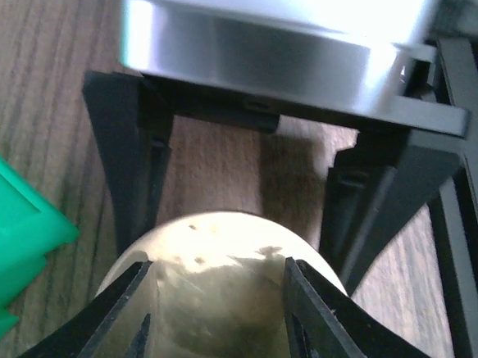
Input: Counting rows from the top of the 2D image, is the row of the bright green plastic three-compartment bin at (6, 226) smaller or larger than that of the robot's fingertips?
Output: smaller
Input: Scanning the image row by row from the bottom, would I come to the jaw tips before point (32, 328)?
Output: no
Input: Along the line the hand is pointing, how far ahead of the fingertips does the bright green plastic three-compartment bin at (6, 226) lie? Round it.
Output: 3 cm
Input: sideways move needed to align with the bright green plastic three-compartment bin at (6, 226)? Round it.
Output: 8 cm to the left
